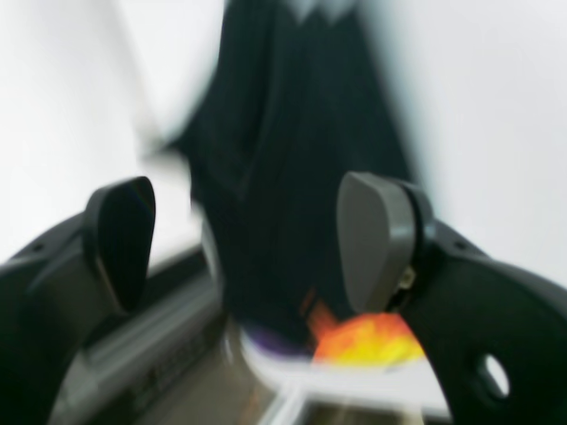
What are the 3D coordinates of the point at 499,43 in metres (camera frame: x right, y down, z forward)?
(0.120, -0.094, 0.190)

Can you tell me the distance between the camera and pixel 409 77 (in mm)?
218

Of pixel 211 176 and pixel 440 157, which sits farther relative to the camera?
pixel 211 176

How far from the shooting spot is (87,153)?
1.234 feet

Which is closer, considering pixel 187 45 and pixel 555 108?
pixel 555 108

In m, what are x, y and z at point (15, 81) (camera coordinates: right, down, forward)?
(-0.295, -0.145, 0.327)

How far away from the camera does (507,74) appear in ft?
0.632

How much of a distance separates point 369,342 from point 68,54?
17.77 inches

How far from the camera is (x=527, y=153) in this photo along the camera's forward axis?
19.9 cm

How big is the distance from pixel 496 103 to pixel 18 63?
1.470 ft

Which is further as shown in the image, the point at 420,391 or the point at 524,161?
the point at 420,391

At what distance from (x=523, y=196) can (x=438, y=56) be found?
100mm

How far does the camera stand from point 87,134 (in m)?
0.375

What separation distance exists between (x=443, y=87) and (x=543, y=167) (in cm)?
7.3

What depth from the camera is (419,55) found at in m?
0.210

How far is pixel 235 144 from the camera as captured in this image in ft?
1.007

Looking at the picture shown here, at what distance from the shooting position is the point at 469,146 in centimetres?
21.3

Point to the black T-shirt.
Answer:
(285,147)
